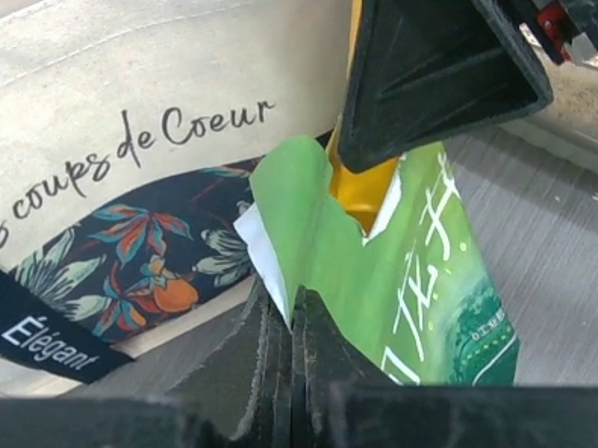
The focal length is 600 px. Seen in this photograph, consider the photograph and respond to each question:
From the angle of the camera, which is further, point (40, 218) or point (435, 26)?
point (40, 218)

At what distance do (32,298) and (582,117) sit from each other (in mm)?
334

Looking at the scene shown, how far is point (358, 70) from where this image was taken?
0.190 m

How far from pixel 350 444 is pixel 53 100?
0.245 m

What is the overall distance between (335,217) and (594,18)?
88 millimetres

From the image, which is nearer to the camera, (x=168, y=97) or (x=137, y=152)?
(x=168, y=97)

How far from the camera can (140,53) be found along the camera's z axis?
238mm

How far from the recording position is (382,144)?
21.1 cm

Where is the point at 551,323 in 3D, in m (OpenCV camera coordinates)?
(0.171, 0.067, 0.400)

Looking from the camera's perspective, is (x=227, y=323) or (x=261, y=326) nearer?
(x=261, y=326)

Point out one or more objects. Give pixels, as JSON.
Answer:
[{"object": "green pouch", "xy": [415, 292]}]

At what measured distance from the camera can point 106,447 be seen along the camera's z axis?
3.2 centimetres

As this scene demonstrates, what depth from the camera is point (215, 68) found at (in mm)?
246

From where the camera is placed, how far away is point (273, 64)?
24.6 cm

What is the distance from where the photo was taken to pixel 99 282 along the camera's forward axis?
32.8 centimetres

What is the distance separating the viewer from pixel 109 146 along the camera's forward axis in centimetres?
27.4

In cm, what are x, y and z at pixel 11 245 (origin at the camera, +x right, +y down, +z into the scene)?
(-13.7, 1.0, 28.1)

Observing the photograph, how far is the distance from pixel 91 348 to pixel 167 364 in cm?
6.8
